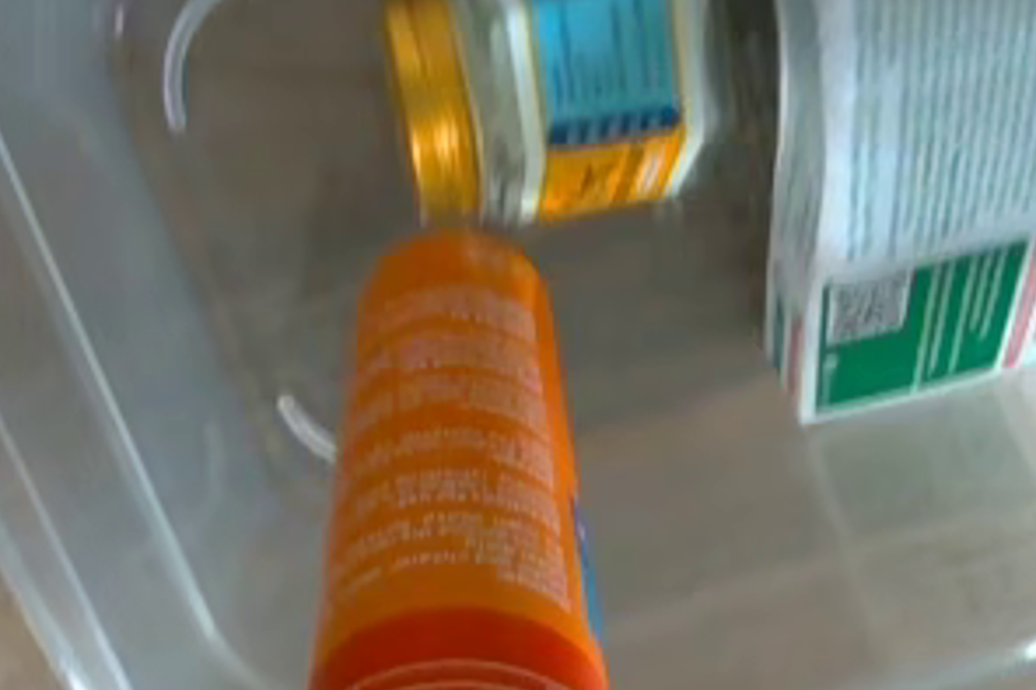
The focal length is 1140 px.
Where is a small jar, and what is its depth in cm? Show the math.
Pixel: (551, 40)
Opposite edges: (400, 101), (711, 50)
Span in the image = sqrt((711 - 400)**2 + (101 - 50)**2) = 315 px
Physical span ~ 4.7 cm
Depth = focal length * physical span / span in the image = 1140 * 4.7 / 315 = 17.0 cm
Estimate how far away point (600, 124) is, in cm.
17.1
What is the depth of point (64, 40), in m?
0.21
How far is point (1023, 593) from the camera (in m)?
0.26
